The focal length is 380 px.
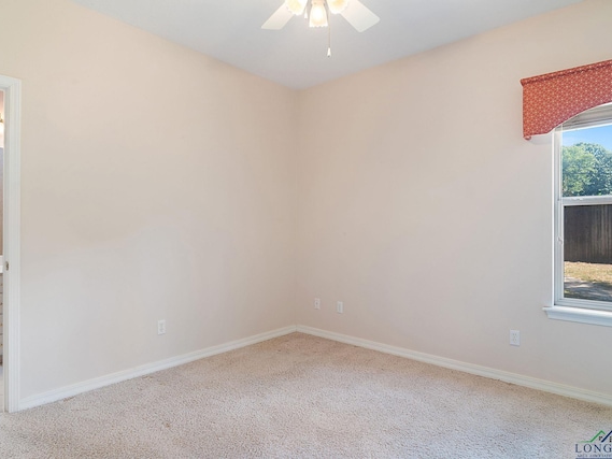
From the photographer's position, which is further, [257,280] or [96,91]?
[257,280]

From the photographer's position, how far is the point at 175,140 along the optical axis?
3.17 m

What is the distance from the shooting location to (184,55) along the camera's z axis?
3.21m

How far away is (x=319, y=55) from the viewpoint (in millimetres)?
3356

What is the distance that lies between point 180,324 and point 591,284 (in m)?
3.14

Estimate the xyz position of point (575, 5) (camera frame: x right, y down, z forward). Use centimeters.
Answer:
(183, -151, 257)

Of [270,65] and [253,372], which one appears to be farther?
[270,65]

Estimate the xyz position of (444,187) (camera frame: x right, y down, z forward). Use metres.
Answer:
(1.16, -0.35, 3.18)

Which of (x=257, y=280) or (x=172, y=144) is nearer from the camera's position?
(x=172, y=144)

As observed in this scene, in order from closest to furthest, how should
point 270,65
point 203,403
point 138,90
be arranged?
point 203,403
point 138,90
point 270,65

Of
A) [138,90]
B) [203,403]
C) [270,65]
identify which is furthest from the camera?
[270,65]

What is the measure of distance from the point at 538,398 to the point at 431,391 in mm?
694

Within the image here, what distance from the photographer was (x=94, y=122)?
2.70 metres

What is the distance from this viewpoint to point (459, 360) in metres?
3.10

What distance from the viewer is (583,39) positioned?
2.56 metres

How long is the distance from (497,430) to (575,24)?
2.68 meters

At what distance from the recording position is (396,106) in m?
3.46

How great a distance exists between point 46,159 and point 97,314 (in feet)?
3.66

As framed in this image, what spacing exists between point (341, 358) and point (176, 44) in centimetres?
302

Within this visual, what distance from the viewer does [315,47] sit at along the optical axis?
10.5 feet

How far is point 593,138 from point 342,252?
7.26 ft

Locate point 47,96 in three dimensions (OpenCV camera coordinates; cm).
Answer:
(-170, -88, 249)

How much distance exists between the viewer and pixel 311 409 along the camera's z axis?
242cm
